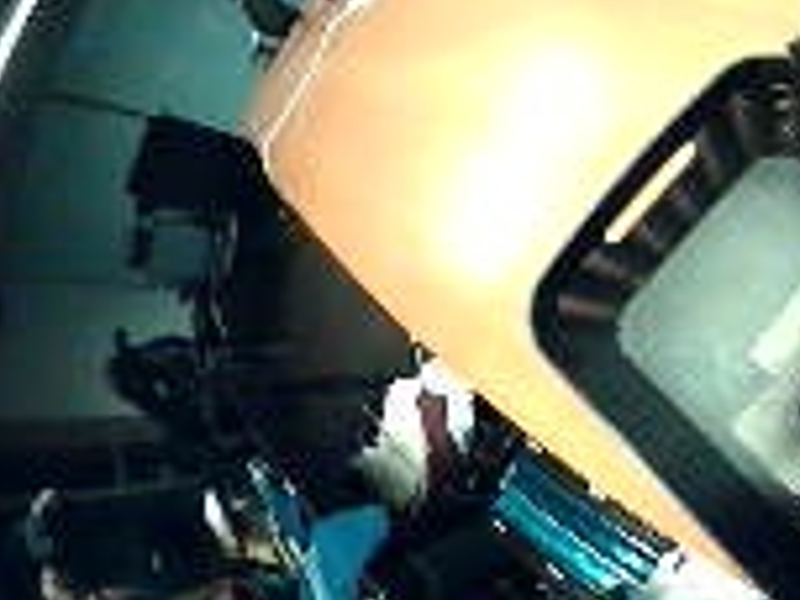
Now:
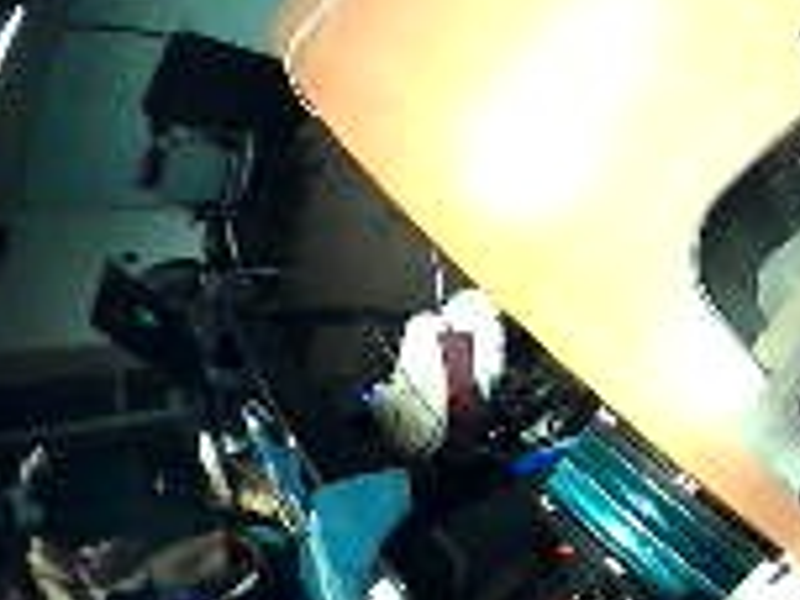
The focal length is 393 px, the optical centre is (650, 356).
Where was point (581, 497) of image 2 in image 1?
[523, 515]
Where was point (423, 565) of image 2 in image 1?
[402, 585]
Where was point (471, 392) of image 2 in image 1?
[447, 446]
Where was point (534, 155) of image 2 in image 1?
[464, 247]
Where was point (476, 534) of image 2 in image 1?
[447, 557]
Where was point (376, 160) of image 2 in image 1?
[346, 242]
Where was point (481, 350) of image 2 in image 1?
[454, 410]
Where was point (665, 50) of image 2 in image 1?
[550, 155]
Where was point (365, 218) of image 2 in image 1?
[347, 298]
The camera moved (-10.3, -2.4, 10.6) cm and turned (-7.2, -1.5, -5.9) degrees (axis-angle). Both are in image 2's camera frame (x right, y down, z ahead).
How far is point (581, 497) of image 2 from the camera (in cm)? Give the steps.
In image 1: (523, 515)
Lens distortion: too large to triangulate
Estimated depth ≈ 43.5 cm
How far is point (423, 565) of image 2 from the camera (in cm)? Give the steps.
In image 1: (402, 585)
Lens distortion: too large to triangulate
Estimated depth ≈ 43.2 cm
